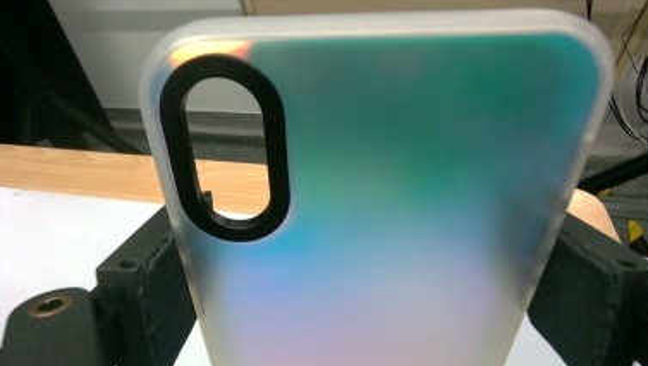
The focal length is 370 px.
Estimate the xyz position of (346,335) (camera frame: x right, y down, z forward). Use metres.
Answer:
(0.005, 0.032, 0.078)

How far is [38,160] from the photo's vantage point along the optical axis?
487 millimetres

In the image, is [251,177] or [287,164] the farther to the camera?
[251,177]

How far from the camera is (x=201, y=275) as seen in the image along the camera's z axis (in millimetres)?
71

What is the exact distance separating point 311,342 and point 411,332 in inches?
0.84

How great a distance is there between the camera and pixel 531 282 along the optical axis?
0.233 feet

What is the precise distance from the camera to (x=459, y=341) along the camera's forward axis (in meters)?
0.078

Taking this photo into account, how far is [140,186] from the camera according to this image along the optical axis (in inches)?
16.98

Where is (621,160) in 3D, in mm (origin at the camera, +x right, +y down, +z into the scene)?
(1021, -77, 1278)

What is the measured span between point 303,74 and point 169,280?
1.76 inches

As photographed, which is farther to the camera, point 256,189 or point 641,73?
point 641,73

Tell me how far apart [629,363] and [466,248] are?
3.2cm

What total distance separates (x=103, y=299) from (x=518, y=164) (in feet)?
0.230

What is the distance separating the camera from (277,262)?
6.9 cm

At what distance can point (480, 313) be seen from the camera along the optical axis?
2.92 inches

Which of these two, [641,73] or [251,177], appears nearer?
[251,177]

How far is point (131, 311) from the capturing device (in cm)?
6.1

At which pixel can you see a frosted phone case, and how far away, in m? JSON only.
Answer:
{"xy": [389, 224], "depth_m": 0.065}
